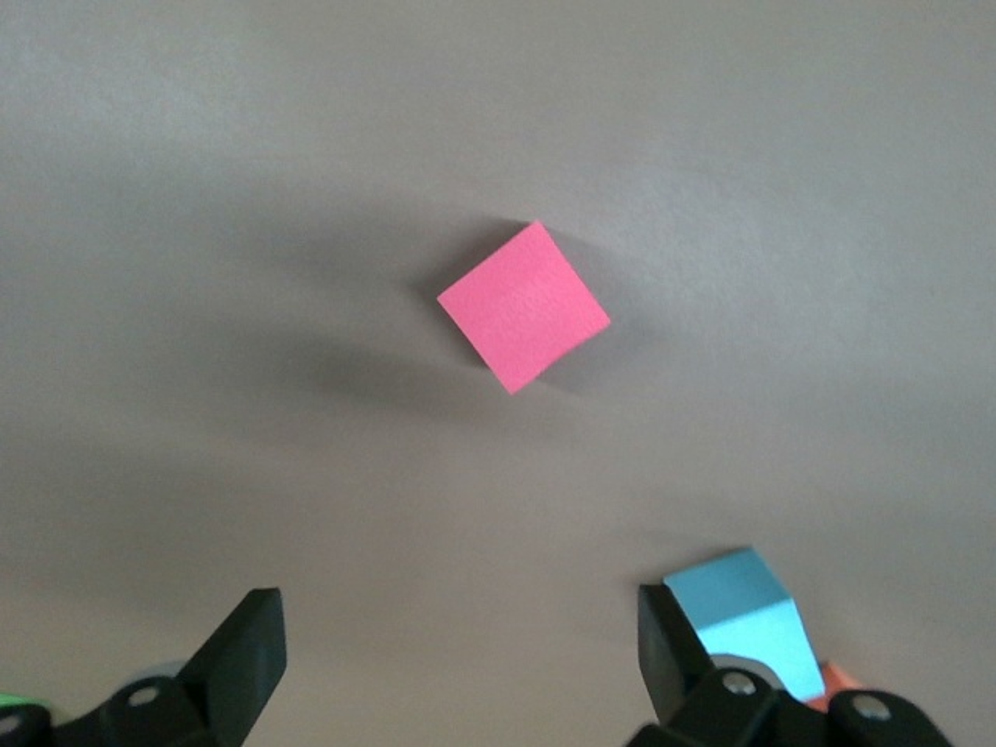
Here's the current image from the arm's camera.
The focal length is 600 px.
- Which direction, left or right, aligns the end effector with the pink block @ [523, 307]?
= right
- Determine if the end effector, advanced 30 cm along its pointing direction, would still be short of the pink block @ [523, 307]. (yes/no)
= no
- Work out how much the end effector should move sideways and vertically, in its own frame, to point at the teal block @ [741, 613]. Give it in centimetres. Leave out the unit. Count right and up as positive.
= (14.0, -8.5)
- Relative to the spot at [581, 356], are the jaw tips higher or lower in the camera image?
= lower
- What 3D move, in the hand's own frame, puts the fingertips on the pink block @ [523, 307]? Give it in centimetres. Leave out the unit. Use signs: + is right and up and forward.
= (2.2, 7.7, 13.0)
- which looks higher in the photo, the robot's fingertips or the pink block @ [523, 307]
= the pink block @ [523, 307]
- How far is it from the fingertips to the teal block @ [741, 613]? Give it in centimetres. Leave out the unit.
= 21.9
